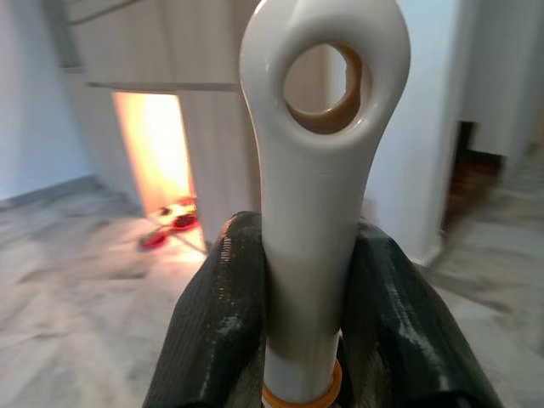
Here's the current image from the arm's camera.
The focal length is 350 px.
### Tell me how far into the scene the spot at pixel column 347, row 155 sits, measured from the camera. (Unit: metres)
0.063 meters.

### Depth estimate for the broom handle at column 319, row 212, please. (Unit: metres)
0.065 meters.

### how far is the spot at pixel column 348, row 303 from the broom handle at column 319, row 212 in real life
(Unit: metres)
0.027 meters.

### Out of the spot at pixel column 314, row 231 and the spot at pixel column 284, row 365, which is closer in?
The spot at pixel column 314, row 231.

